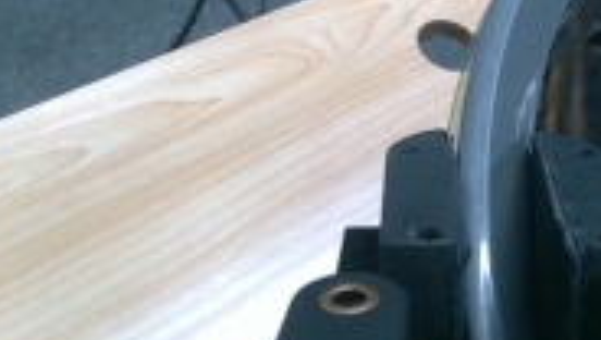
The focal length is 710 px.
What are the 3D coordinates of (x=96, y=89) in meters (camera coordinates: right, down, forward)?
(-0.120, -0.048, 0.466)

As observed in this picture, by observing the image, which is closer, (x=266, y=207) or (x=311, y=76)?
(x=266, y=207)

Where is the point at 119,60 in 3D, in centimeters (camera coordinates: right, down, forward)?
(-29.3, -18.1, 128.3)

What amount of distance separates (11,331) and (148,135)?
134 mm

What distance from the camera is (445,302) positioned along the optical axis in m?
0.077

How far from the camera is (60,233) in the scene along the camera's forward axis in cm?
41.2

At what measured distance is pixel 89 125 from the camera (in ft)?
1.482

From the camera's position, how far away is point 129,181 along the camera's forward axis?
43.4cm

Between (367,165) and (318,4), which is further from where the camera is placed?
(318,4)

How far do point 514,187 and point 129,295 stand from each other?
1.086 feet

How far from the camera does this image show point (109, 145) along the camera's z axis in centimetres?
44.6

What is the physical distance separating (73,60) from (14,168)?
0.883 m

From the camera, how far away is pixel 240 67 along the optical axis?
48.9 cm

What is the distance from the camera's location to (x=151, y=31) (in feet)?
4.358

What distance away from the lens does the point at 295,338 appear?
67mm

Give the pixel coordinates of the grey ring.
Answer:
[494,289]

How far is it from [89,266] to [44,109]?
10.7 centimetres

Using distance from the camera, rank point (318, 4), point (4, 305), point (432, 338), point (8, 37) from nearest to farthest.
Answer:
point (432, 338)
point (4, 305)
point (318, 4)
point (8, 37)
